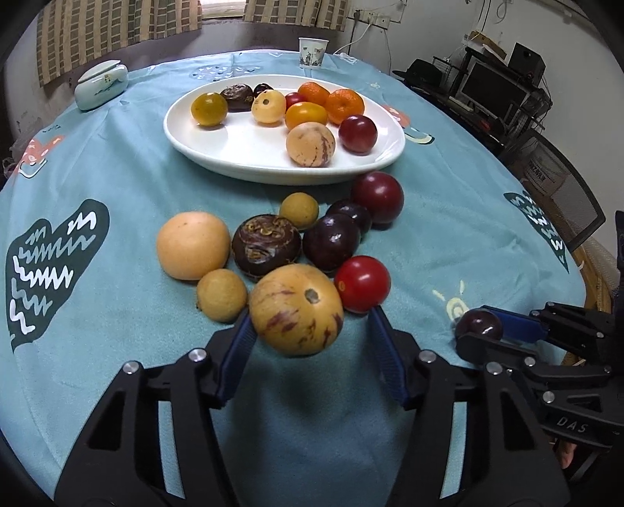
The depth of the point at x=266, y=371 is 10.5 cm.
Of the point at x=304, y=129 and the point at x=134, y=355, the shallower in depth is the point at x=134, y=355.
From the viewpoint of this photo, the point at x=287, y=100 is 23.4 cm away.
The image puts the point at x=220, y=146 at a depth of 20.1 cm.
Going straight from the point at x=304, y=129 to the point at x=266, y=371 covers 17.1 cm.
